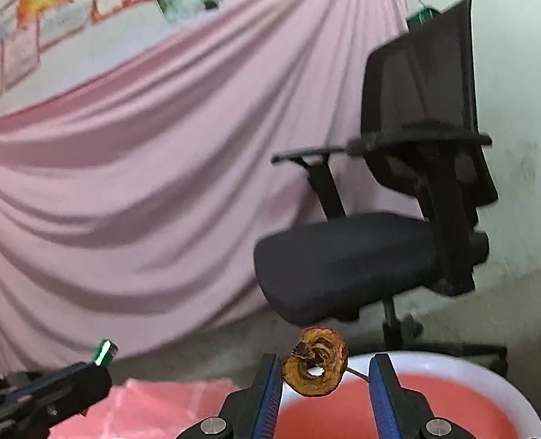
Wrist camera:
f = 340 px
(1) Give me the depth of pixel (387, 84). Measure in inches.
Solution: about 32.1in
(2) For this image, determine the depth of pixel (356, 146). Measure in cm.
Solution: about 39.7cm
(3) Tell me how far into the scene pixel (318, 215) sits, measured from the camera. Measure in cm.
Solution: about 101.4cm
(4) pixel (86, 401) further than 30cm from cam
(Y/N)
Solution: N
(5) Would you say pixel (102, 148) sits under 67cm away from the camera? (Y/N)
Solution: N
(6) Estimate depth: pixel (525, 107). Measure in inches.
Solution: about 43.2in
